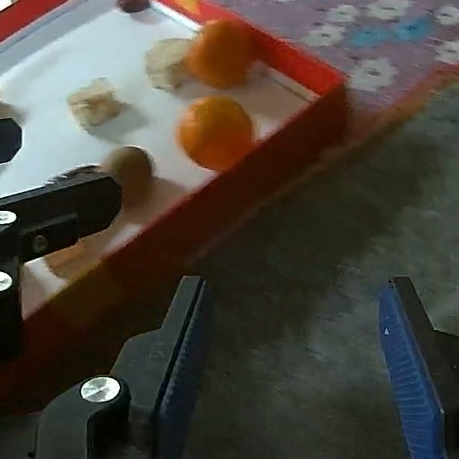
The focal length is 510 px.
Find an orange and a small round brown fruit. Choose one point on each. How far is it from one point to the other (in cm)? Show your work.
Orange: at (216, 133), depth ≈ 20.5 cm
Small round brown fruit: at (128, 167), depth ≈ 20.7 cm
Gap across the image ≈ 4.0 cm
Depth gap = 20.7 - 20.5 = 0.2 cm
Distance = sqrt(gap across the image^2 + depth gap^2) = sqrt(4.0^2 + 0.2^2) = 4.0 cm
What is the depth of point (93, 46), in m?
0.31
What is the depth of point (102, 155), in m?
0.24
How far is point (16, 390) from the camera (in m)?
0.17
